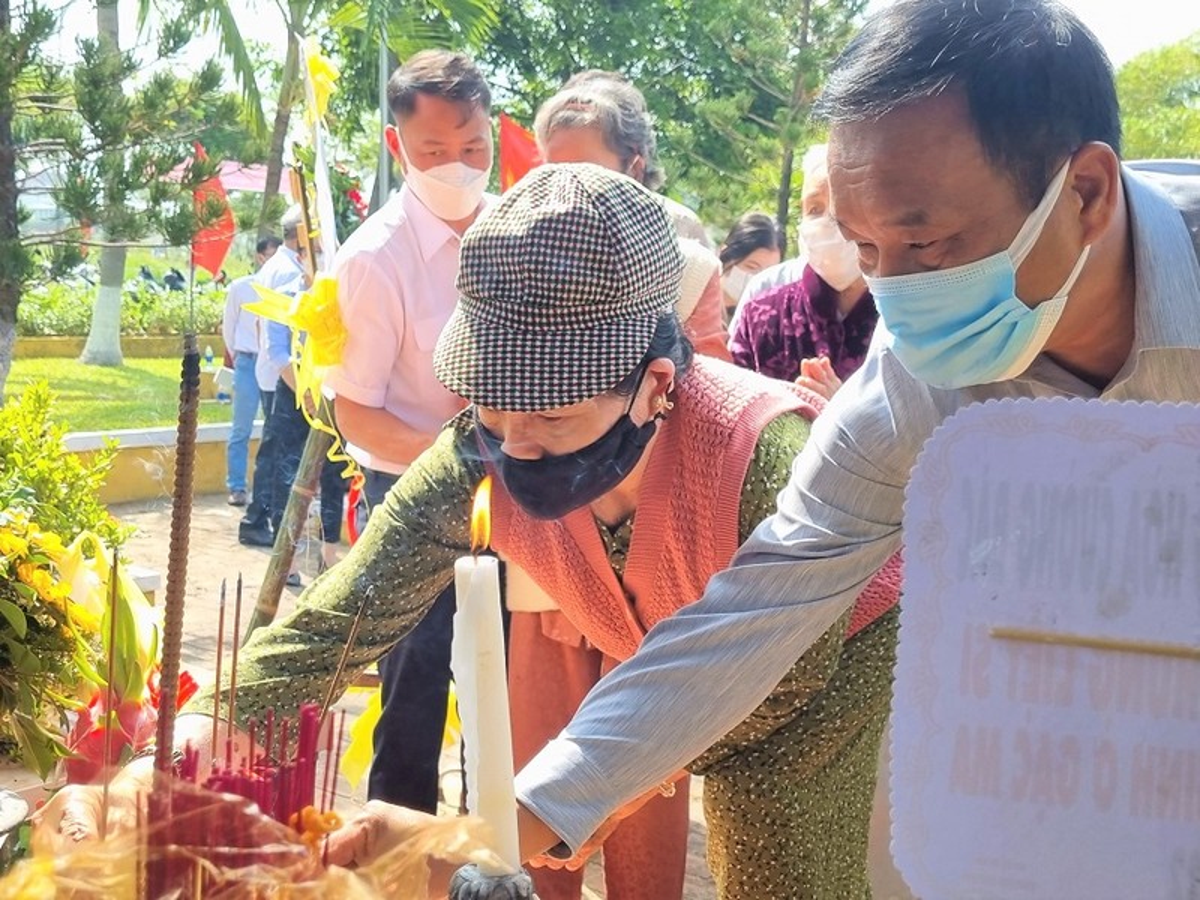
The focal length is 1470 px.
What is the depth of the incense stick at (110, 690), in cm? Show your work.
Edge pixels: (117, 550), (104, 832)
Physical span ≈ 18.9 cm
Span in pixels = √((117 − 104)² + (832 − 550)²) = 282 px
Distance from the camera = focal length × physical span ÷ span in pixels = 1470 × 18.9 ÷ 282 = 98.5 cm
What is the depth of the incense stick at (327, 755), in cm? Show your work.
Edge pixels: (331, 712), (326, 810)
Physical span ≈ 7.6 cm
Span in pixels = √((331 − 326)² + (810 − 712)²) = 98 px
Distance from the camera = focal length × physical span ÷ span in pixels = 1470 × 7.6 ÷ 98 = 114.0 cm
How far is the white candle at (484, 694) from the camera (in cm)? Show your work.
Edge pixels: (470, 556), (492, 851)
Physical span ≈ 21.0 cm
Span in pixels = √((492 − 470)² + (851 − 556)²) = 296 px
Distance from the camera = focal length × physical span ÷ span in pixels = 1470 × 21.0 ÷ 296 = 104.3 cm
